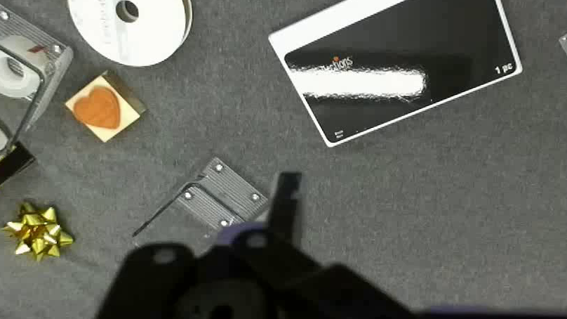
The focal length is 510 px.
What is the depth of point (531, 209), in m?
0.561
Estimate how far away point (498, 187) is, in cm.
54.9
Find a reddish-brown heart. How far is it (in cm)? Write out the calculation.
Pixel: (97, 111)
Opposite edges: (77, 102), (120, 110)
Size in pixels = √((120 − 77)² + (110 − 102)²) = 44 px
Real size ≈ 4.0 cm
Depth = focal length × real size ÷ size in pixels = 510 × 4.0 ÷ 44 = 46.4 cm
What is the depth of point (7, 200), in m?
0.573
